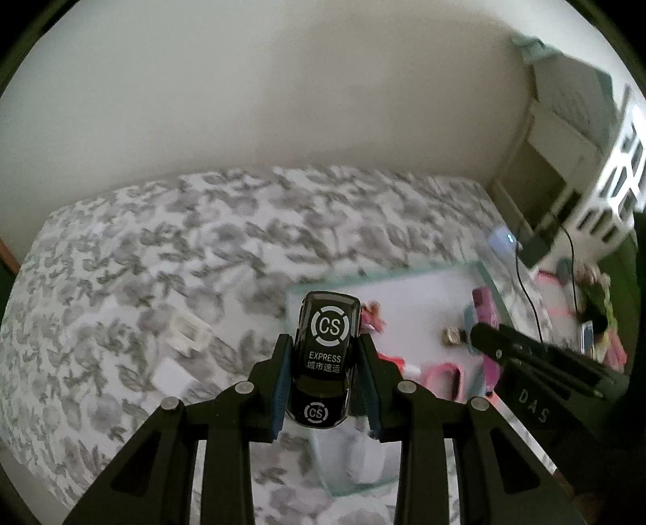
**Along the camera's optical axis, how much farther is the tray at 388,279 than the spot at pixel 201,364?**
5.7 cm

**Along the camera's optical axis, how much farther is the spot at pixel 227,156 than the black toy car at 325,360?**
36.1 cm

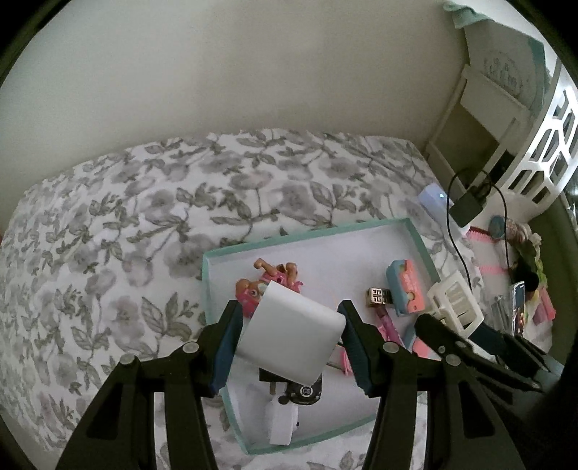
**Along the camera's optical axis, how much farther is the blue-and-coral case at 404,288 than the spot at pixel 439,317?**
9.9 cm

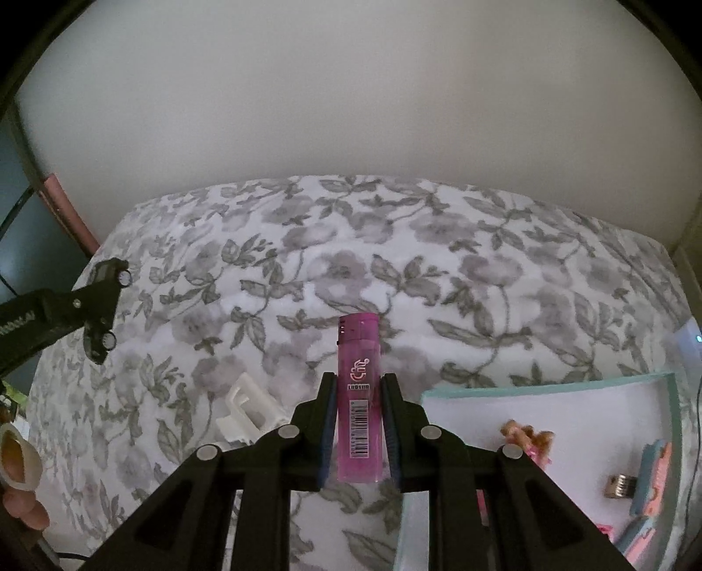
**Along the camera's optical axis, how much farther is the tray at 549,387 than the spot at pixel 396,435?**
7.5 cm

